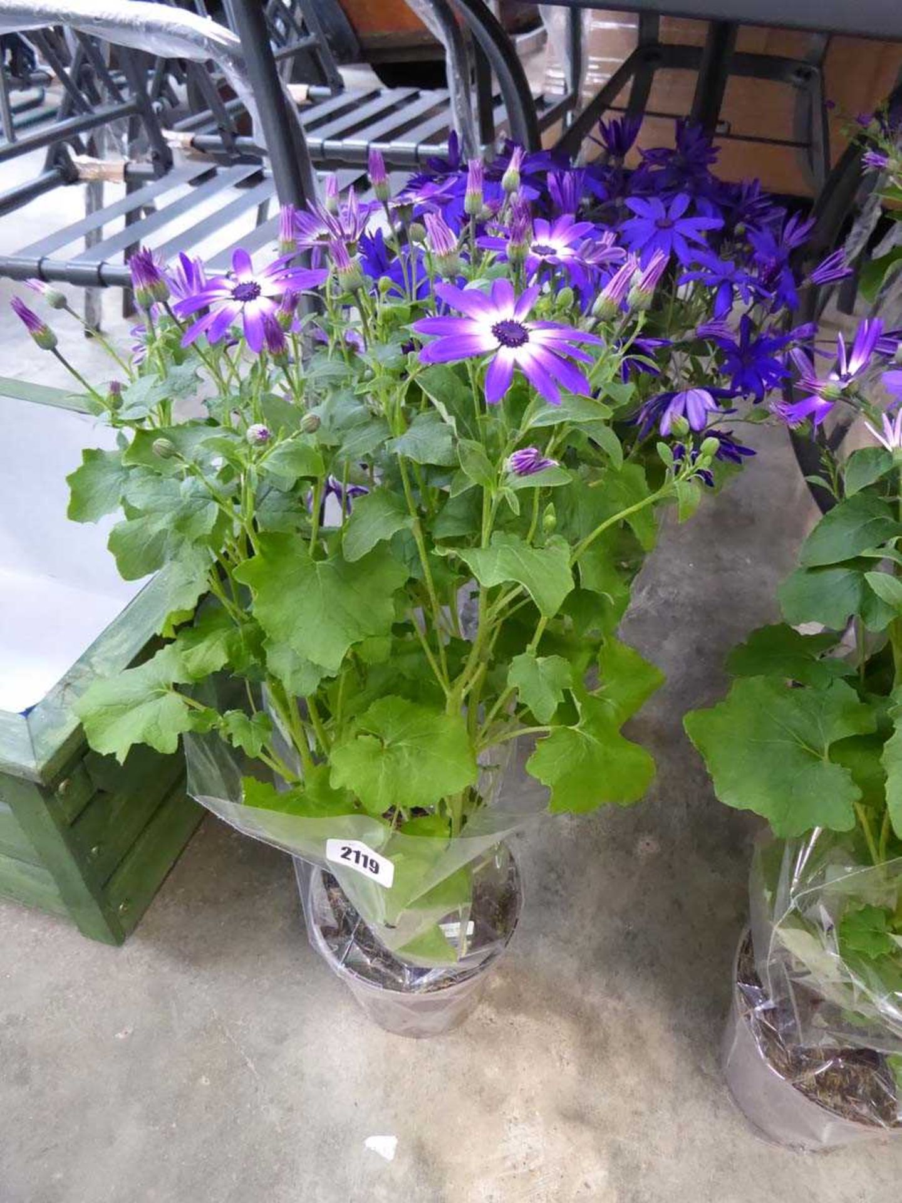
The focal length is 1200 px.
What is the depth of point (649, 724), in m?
1.473
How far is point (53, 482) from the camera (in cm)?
137.0
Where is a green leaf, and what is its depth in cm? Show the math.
Pixel: (782, 752)
Endpoints: (693, 711), (859, 791)
Span in pixels = sqrt((859 - 693)^2 + (791 - 711)^2) = 184 px
Physical span ≈ 13.3 cm
Distance from the camera = focal length * physical span / span in pixels = 1200 * 13.3 / 184 = 86.7 cm
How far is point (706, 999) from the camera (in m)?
1.216
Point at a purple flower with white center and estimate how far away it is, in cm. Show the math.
Pixel: (507, 339)
Endpoints: (422, 317), (588, 383)
Span in pixels = sqrt((588 - 422)^2 + (383 - 317)^2) = 179 px
Physical span ≈ 9.6 cm
Distance from the camera = focal length * physical span / span in pixels = 1200 * 9.6 / 179 = 64.4 cm
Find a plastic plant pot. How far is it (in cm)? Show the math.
Pixel: (410, 979)
Endpoints: (319, 953), (509, 943)
Span in pixels = sqrt((509 - 319)^2 + (953 - 943)^2) = 190 px
Physical span ≈ 17.4 cm
Distance from the camera = focal length * physical span / span in pixels = 1200 * 17.4 / 190 = 109.9 cm
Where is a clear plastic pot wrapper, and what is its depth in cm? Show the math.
Pixel: (384, 847)
Endpoints: (193, 797), (481, 869)
Span in pixels = sqrt((481 - 193)^2 + (869 - 797)^2) = 297 px
Physical span ≈ 23.4 cm
Distance from the camera = focal length * physical span / span in pixels = 1200 * 23.4 / 297 = 94.5 cm
